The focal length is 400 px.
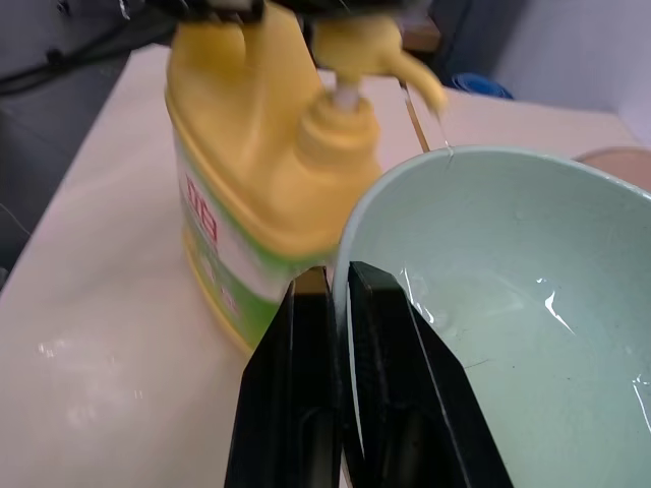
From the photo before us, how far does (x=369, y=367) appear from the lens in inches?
2.61

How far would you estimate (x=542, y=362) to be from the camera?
5.43 inches

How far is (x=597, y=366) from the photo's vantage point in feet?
0.456

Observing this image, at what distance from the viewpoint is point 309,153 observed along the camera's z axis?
15.4 cm

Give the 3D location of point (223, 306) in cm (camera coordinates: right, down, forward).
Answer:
(-5.2, 3.3, 21.4)

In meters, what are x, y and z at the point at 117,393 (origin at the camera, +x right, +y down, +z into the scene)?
(-0.113, 0.084, 0.223)

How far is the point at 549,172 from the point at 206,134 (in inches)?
5.19

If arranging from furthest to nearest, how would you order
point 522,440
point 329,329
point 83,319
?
point 83,319, point 522,440, point 329,329

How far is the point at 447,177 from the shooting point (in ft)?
0.410

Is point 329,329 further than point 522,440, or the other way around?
point 522,440

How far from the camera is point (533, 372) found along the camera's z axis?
0.446 ft

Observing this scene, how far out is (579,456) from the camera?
123 mm

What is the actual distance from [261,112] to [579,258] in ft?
0.440

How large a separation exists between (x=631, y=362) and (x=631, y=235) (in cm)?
4.4

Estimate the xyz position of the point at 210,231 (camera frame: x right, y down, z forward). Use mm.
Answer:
(-52, -6, 189)

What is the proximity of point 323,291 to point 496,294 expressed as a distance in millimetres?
95

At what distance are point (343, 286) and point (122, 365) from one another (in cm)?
20.0

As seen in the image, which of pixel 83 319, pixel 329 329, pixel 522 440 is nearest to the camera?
pixel 329 329

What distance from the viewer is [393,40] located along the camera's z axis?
0.389ft

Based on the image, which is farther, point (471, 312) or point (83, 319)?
point (83, 319)

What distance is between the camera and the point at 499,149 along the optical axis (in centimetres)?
12.6
